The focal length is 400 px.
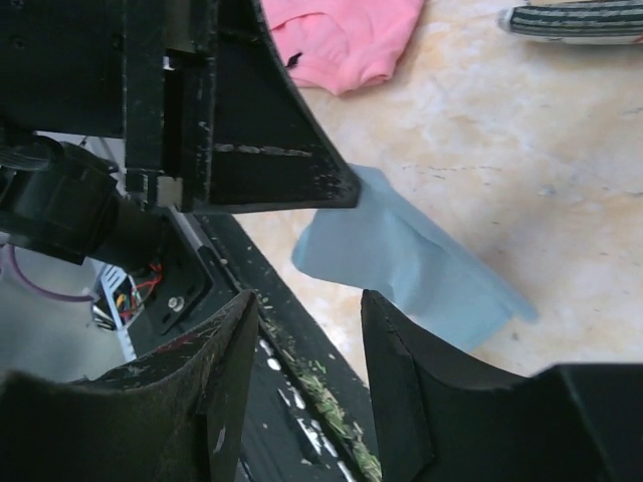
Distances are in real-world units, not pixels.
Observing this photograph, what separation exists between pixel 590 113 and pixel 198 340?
263 mm

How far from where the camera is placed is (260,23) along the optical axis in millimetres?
133

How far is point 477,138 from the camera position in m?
0.271

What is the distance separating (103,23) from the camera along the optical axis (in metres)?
0.109

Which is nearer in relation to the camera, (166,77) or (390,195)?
(166,77)

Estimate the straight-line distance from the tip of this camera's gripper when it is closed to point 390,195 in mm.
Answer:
70

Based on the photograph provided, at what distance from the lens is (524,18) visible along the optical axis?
0.746ft

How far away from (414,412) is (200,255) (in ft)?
1.064

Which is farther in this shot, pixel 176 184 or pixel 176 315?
pixel 176 315

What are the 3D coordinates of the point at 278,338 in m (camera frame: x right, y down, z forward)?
(-0.034, 0.076, 0.317)

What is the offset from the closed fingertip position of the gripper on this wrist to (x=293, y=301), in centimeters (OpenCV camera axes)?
(-1.8, 2.6, 16.8)

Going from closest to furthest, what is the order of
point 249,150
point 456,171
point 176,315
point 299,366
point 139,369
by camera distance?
point 139,369 → point 249,150 → point 456,171 → point 299,366 → point 176,315

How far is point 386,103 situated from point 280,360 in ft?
0.727

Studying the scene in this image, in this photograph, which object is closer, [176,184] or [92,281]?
[176,184]

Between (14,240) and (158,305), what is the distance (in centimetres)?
12.5

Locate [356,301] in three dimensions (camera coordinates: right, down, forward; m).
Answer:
(0.024, 0.040, 0.276)

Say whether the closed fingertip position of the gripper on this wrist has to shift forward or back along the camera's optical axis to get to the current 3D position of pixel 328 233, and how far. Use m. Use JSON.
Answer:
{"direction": "forward", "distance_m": 0.046}

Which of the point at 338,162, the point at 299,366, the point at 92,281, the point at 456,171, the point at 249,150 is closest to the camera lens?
the point at 249,150

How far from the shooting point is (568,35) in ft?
0.733

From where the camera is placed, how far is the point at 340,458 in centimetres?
24.5

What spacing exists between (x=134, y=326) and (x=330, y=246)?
27.5 centimetres

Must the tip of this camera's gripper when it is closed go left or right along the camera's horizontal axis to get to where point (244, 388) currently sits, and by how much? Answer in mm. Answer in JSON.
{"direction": "left", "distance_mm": 20}

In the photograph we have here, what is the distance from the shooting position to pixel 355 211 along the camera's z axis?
194 millimetres

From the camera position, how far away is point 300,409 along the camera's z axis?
0.878ft

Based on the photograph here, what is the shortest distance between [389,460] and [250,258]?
0.272 m

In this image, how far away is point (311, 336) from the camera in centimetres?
30.2

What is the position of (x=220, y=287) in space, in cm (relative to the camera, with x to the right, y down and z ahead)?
(-8.9, 3.8, 34.6)
